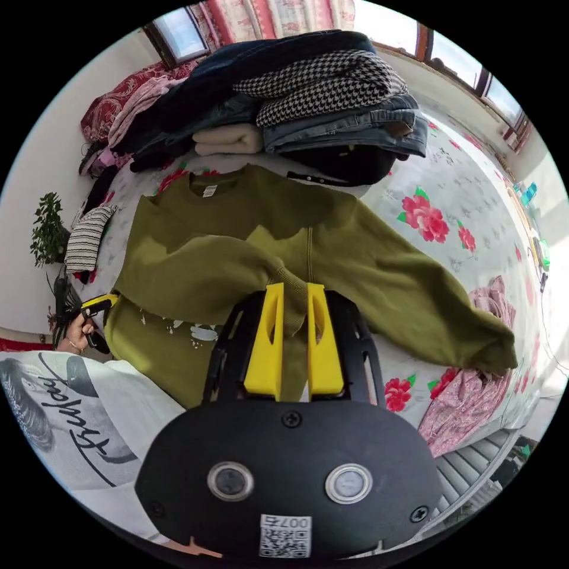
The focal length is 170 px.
<question>Camera-to-surface at (x=393, y=309) range, in cm? Just the number.</question>
<answer>22.5</answer>
<question>The surface at (x=342, y=408) and the surface at (x=343, y=204): which is further from the camera?</question>
<answer>surface at (x=343, y=204)</answer>
<question>What's the 3D distance the surface at (x=393, y=309) to the surface at (x=159, y=405), in cm? Just the number.</question>
<answer>50.5</answer>
<question>Range to the surface at (x=299, y=175), in cm? Just the number.</question>
<answer>30.4</answer>
<question>How far into the scene is the surface at (x=268, y=220), counting from the camera, in cm? Just the number.</question>
<answer>28.9</answer>
